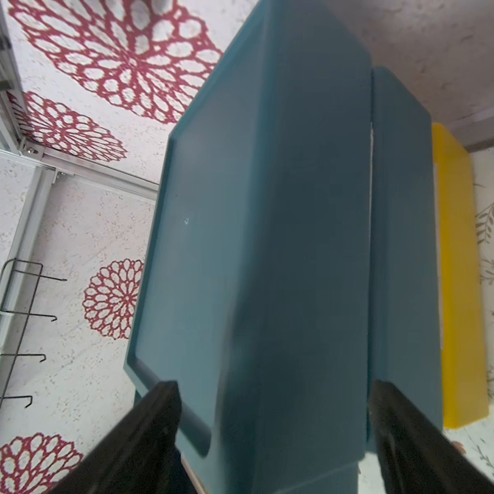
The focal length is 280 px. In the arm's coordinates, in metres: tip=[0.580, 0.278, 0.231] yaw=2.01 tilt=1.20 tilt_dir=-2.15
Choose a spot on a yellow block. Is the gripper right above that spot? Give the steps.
Yellow block: pixel (464, 373)
Spot straight below the gripper: (275, 399)
Error right in the image ≈ 0.001 m
Error up in the image ≈ 0.013 m
Image right, in the arm's axes = (cos(yaw), sin(yaw)) = (cos(2.01), sin(2.01)) = (-0.425, 0.905)
Image up, in the arm's axes = (-sin(yaw), cos(yaw)) = (-0.905, -0.425)
Move = error right × image right + error up × image up = 0.001 × (-0.425, 0.905) + 0.013 × (-0.905, -0.425) = (-0.012, -0.005) m
Target = tip + move = (0.580, 0.278) + (-0.012, -0.005) = (0.568, 0.273) m
Length of the move = √((-0.012)² + (-0.005)²) = 0.013 m
Lined up (within 0.02 m)? 0.013 < 0.02, so yes
